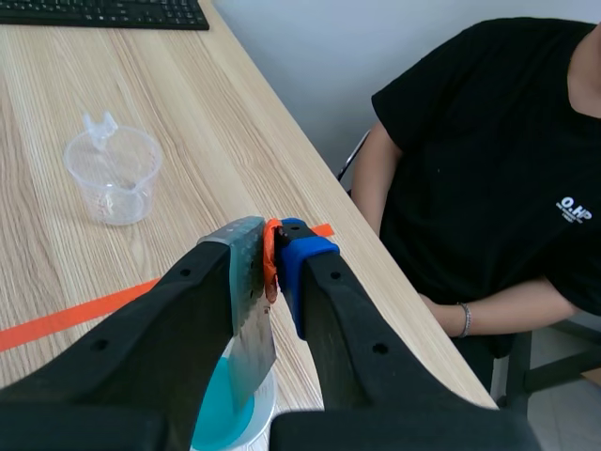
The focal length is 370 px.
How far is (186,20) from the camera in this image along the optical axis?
2.308 feet

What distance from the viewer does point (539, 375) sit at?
1.179 m

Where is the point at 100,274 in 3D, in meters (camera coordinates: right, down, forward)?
(-0.225, 0.056, 0.398)

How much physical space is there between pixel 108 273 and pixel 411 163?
0.544 metres

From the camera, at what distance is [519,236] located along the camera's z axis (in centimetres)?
59.4

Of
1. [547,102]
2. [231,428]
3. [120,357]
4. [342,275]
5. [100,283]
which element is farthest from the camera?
[547,102]

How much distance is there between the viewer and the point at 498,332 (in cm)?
65.0

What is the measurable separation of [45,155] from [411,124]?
58.1 centimetres

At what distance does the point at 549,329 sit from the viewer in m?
1.451

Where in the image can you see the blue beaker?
(223,413)

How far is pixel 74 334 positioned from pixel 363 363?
0.389m

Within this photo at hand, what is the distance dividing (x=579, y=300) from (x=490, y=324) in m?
0.147

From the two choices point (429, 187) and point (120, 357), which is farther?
point (429, 187)

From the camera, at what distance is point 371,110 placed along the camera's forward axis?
0.950 metres

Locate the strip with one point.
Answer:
[251, 311]

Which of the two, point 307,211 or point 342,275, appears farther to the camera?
point 307,211

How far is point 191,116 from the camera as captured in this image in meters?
0.577

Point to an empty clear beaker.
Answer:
(114, 175)

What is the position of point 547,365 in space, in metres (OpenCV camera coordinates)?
(0.774, 0.459, 1.166)

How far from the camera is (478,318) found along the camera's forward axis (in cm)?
64.4
